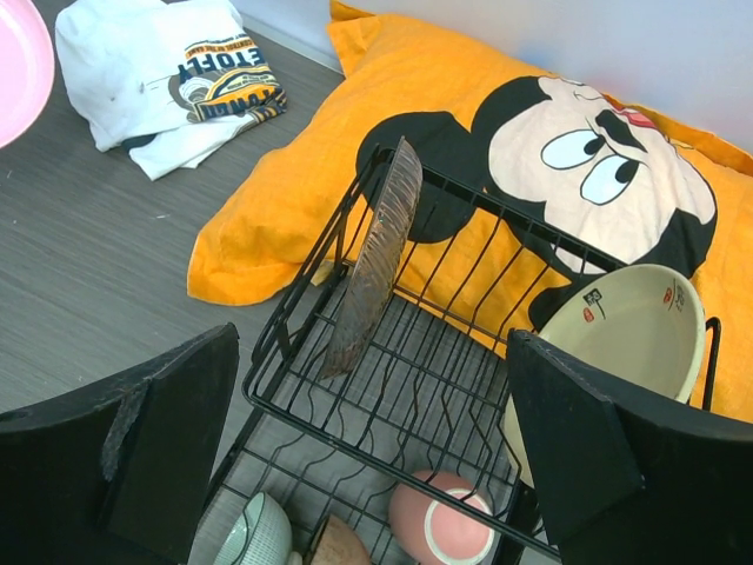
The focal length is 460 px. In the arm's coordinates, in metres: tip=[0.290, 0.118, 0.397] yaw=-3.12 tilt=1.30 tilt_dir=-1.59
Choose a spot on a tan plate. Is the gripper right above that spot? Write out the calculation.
Tan plate: at (370, 288)
Spot straight below the gripper: (327, 440)
Offset right in the picture ≈ 0.007 m
Offset up in the picture ≈ 0.043 m
Picture right, in the arm's axes = (cos(yaw), sin(yaw)) = (cos(-3.12), sin(-3.12)) = (-1.000, -0.022)
Picture up, in the arm's axes = (-sin(yaw), cos(yaw)) = (0.022, -1.000)
Move = offset right × picture right + offset up × picture up = 0.007 × (-1.000, -0.022) + 0.043 × (0.022, -1.000) = (-0.006, -0.043) m
New position = tip + move = (0.290, 0.118) + (-0.006, -0.043) = (0.284, 0.075) m
Length of the move = √((-0.006)² + (-0.043)²) = 0.043 m
Lined up (within 0.02 m)? 0.043 ≥ 0.02, so no
